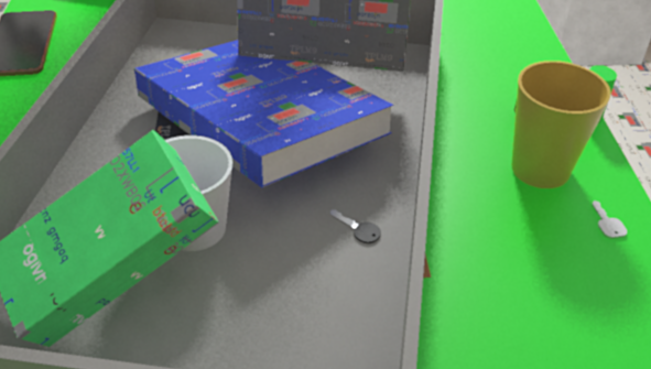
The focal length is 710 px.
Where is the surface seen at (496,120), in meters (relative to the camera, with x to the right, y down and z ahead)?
(0.204, -0.076, 0.836)

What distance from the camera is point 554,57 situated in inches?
37.03

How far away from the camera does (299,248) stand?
0.68 m

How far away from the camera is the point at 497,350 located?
59.9cm

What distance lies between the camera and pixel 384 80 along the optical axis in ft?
2.92

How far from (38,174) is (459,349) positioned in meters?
0.45

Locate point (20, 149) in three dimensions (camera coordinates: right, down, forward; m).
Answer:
(-0.291, -0.034, 0.690)

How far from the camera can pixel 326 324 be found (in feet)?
2.02

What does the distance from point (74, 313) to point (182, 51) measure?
17.98 inches

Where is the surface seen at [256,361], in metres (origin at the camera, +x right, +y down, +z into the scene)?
(-0.057, 0.146, 0.587)

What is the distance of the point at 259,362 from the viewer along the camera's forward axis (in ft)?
1.92

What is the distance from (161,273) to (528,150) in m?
0.38

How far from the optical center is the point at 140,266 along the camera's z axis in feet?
1.86

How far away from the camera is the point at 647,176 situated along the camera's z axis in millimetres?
2174

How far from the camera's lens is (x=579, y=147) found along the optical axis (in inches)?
27.87
